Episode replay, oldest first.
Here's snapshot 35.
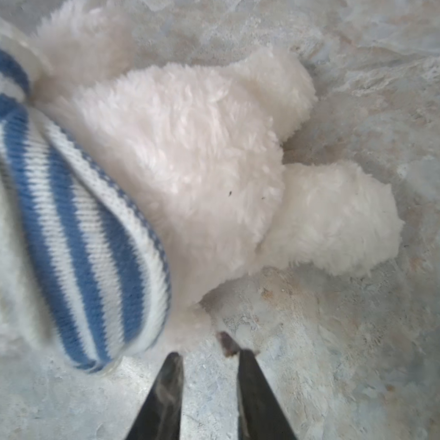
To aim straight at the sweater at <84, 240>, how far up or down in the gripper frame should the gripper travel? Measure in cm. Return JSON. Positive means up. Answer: {"up_cm": 3.4}
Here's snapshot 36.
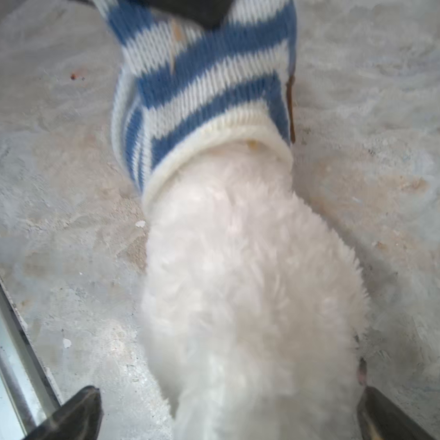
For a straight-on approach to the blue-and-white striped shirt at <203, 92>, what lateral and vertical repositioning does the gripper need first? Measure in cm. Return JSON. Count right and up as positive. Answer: {"right_cm": -0.7, "up_cm": 9.4}
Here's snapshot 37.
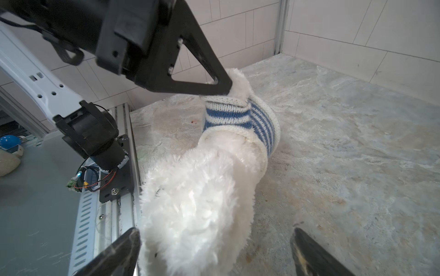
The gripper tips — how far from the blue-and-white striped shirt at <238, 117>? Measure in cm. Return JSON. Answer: {"result_cm": 11.0}
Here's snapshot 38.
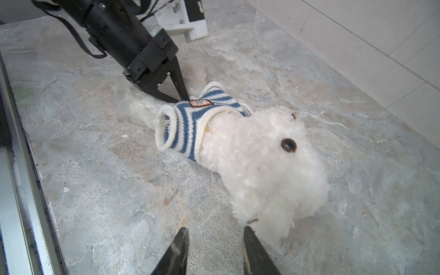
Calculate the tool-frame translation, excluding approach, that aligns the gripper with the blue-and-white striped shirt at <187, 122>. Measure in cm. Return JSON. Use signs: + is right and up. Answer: {"right_cm": -2.6, "up_cm": 3.1}
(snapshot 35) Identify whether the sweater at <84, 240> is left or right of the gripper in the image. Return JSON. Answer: {"result": "left"}
